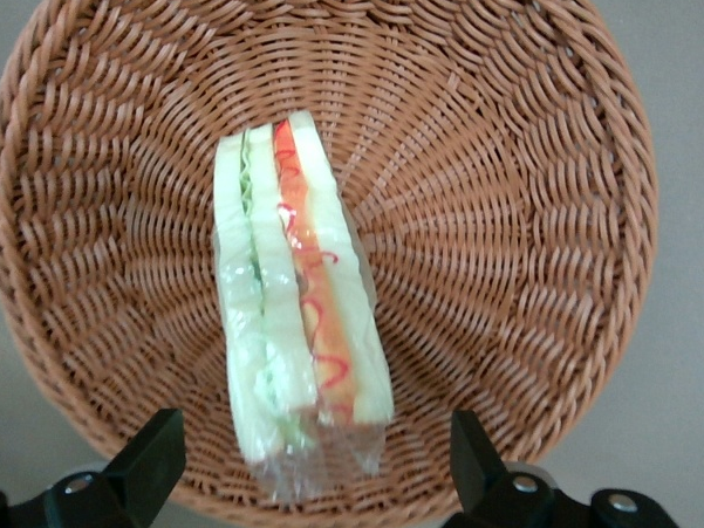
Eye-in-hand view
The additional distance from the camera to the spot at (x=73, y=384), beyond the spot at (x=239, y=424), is 0.08 meters.
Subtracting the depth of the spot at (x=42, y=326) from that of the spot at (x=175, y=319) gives 0.04 meters.
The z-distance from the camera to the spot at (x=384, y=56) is 0.22 meters.
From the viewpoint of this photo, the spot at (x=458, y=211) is 0.24 meters away.
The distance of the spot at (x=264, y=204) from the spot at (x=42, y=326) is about 0.13 meters.
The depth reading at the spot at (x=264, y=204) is 0.17 meters.
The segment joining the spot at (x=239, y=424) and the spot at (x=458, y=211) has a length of 0.15 meters.
